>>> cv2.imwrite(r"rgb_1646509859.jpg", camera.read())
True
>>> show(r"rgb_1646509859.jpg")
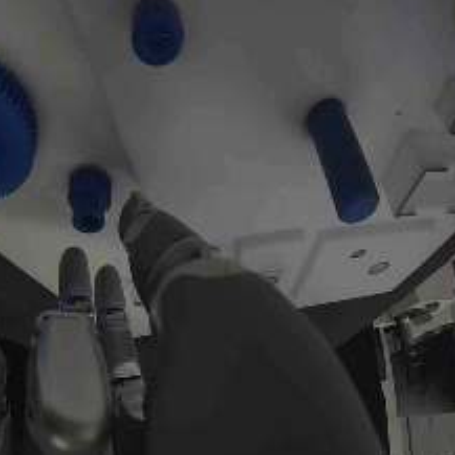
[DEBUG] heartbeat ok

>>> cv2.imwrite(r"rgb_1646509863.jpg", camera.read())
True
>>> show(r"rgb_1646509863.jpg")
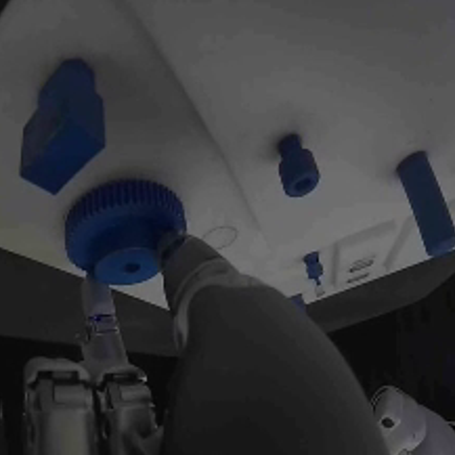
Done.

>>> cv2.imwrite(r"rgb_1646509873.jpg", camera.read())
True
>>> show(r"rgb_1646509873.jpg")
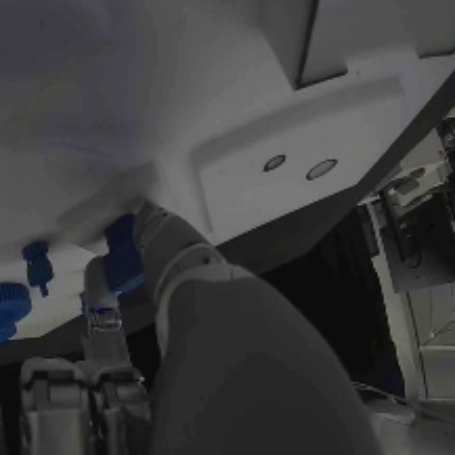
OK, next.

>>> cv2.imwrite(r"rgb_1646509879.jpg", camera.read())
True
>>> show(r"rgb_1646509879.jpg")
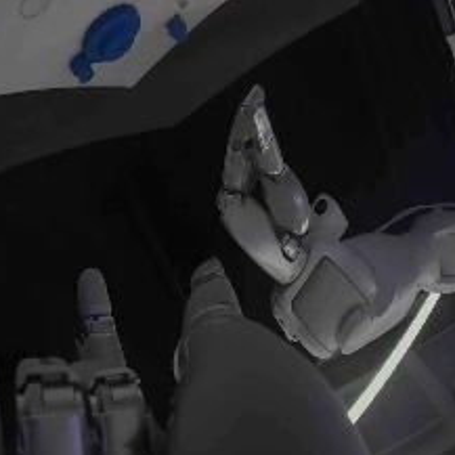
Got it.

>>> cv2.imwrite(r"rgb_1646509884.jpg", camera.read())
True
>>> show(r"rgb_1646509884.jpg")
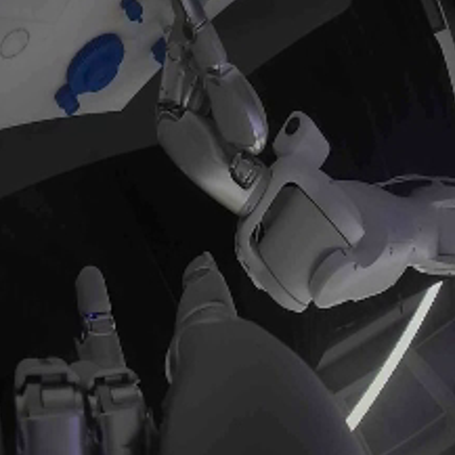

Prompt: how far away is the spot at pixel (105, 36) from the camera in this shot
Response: 234 millimeters

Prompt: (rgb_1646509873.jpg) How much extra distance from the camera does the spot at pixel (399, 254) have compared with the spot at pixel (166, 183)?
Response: 1275 millimeters

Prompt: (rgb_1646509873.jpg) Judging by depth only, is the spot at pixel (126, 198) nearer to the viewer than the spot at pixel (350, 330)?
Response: yes

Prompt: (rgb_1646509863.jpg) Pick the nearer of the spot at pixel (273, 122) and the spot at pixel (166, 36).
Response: the spot at pixel (166, 36)

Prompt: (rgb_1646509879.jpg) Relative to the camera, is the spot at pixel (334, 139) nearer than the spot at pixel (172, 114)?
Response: no

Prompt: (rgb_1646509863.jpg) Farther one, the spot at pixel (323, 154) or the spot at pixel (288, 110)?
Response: the spot at pixel (323, 154)

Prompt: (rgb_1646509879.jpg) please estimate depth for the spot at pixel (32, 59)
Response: 204 millimeters

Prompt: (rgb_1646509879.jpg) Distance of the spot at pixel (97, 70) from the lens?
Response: 308 millimeters

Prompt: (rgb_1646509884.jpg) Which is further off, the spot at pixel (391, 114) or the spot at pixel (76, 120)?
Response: the spot at pixel (391, 114)

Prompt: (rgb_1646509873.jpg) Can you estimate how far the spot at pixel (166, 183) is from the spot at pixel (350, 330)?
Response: 1382 millimeters

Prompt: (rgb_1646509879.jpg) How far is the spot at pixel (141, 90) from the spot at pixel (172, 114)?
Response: 275 millimeters

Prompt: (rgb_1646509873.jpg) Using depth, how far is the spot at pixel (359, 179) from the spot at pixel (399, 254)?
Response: 1388 millimeters

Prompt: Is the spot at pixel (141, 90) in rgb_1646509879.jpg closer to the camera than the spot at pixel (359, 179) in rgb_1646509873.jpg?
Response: no

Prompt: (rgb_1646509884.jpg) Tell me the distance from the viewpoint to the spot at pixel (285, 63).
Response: 1370 millimeters

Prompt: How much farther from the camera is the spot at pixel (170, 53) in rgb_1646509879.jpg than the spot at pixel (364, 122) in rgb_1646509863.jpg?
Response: 307 millimeters

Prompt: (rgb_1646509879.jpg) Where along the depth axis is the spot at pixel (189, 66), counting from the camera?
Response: 508 millimeters

